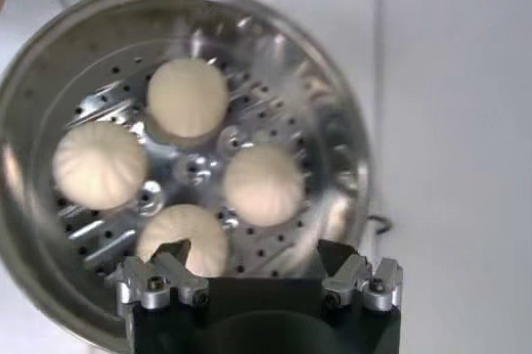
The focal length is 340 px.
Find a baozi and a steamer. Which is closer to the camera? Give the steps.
Baozi: pixel (187, 95), depth ≈ 30.0 cm
Steamer: pixel (20, 111), depth ≈ 26.2 cm
Depths: 26.2 < 30.0
Closer: steamer
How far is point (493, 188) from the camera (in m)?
0.55
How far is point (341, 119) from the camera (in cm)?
30.0
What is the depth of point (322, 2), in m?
0.61
